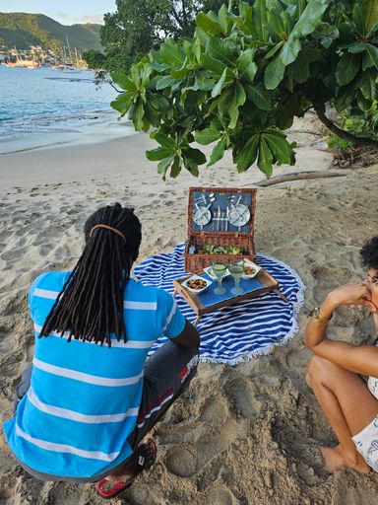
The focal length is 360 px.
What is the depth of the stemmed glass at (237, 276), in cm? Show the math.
Opposite edges: (235, 263), (238, 295)
True span ≈ 21.9 cm
Apparent span = √((238 − 235)² + (295 − 263)²) = 32 px
Distance from the camera = focal length × true span ÷ apparent span = 360 × 21.9 ÷ 32 = 246.4 cm
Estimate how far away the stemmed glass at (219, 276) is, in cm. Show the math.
Opposite edges: (219, 264), (219, 295)
True span ≈ 21.3 cm
Apparent span = 295 − 264 = 31 px
Distance from the camera = focal length × true span ÷ apparent span = 360 × 21.3 ÷ 31 = 247.4 cm
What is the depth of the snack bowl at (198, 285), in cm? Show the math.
Opposite edges: (186, 278), (206, 289)
True span ≈ 15.9 cm
Apparent span = √((206 − 186)² + (289 − 278)²) = 23 px
Distance from the camera = focal length × true span ÷ apparent span = 360 × 15.9 ÷ 23 = 248.9 cm
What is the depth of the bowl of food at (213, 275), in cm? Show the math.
Opposite edges: (203, 271), (230, 275)
True span ≈ 19.5 cm
Apparent span = √((230 − 203)² + (275 − 271)²) = 27 px
Distance from the camera = focal length × true span ÷ apparent span = 360 × 19.5 ÷ 27 = 260.0 cm
